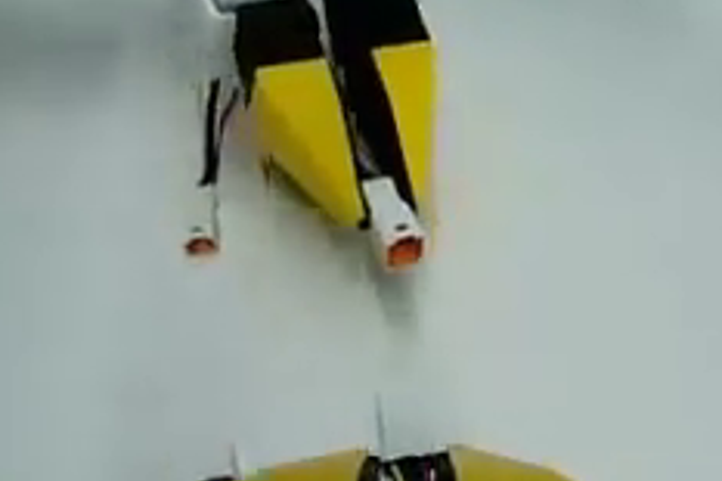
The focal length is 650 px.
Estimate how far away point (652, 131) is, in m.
0.256
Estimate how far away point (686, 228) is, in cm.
21.3
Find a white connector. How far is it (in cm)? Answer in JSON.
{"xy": [391, 221], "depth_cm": 17.6}
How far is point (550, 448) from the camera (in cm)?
15.3
